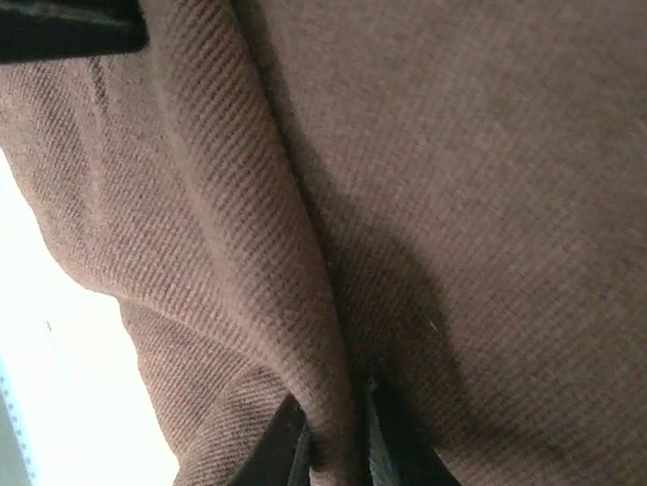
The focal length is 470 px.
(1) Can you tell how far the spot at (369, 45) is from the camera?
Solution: The camera is 6.7 cm from the spot at (369, 45).
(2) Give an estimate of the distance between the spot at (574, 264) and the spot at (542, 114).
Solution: Estimated: 2.1 cm.
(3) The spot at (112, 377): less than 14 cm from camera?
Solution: no
